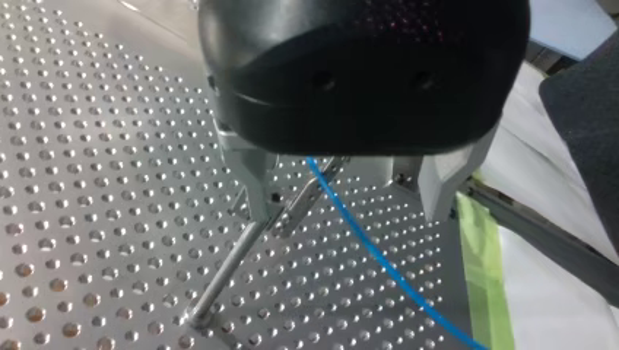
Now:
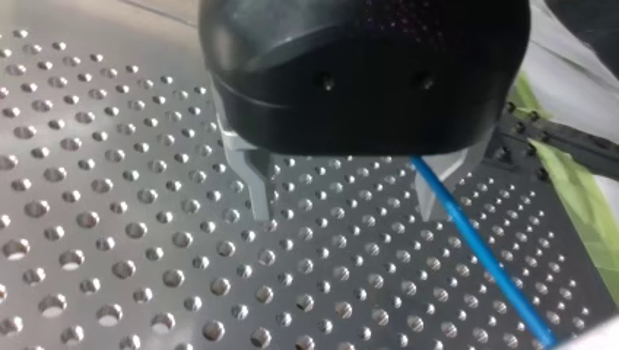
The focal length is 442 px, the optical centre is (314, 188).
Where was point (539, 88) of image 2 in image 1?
[487, 160]
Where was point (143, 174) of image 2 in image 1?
[166, 138]
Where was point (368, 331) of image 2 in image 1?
[273, 255]
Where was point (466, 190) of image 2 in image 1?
[382, 205]
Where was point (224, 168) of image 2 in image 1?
[215, 147]
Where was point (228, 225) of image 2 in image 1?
[207, 177]
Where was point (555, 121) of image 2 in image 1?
[487, 184]
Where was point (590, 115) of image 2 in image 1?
[527, 190]
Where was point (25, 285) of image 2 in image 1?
[89, 171]
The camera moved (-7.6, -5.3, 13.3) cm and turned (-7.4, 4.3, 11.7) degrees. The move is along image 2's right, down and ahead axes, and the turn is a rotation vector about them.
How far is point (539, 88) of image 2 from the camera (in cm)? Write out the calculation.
Match in image 1: (487, 160)
Lens distortion: small
Corrected for the turn = (487, 160) rotated by (7.4, -4.3, -11.7) degrees = (438, 72)
Disparity in x = 438 − 539 = -101 px
Pixels from centre = 438 − 314 = 124 px
Depth = (focal length × move right − pixels from centre × move ahead) ÷ disparity = (442 × (-7.6) − 124 × 13.3) ÷ (-101) = (-3359.2 − 1649.2) ÷ (-101) = -5008.4 ÷ (-101) = 49.6 cm
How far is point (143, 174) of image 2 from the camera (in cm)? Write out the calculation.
Match in image 1: (166, 138)
Lens distortion: small
Corrected for the turn = (166, 138) rotated by (7.4, -4.3, -11.7) degrees = (112, 113)
Disparity in y = 113 − 174 = -61 px
Pixels from centre = 113 − 188 = -75 px
Depth = (focal length × move down − pixels from centre × move ahead) ÷ disparity = (442 × (-5.3) − (-75) × 13.3) ÷ (-61) = (-2342.6 − (-997.5)) ÷ (-61) = -1345.1 ÷ (-61) = 22.1 cm
